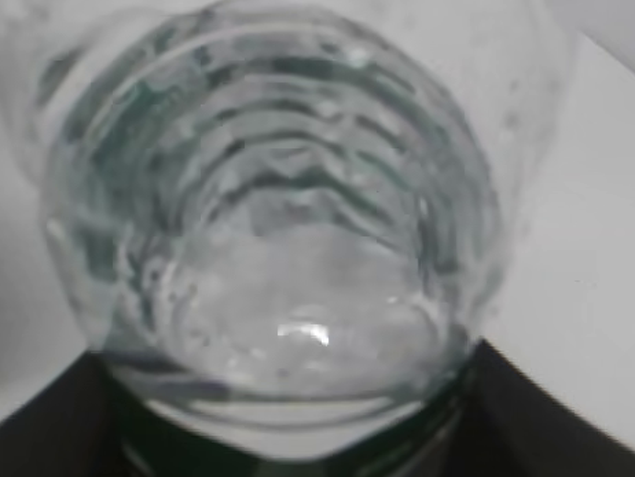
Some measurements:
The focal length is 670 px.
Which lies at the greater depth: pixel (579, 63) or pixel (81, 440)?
pixel (579, 63)

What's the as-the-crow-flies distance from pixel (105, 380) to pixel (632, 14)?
about 44 cm

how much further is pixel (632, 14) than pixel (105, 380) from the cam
about 34 cm

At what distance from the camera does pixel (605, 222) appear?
about 32 cm

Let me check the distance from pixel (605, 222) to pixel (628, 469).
about 27 cm

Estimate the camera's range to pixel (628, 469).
about 7 cm

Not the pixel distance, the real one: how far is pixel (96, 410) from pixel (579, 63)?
about 41 cm

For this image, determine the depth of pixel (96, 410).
about 8 cm

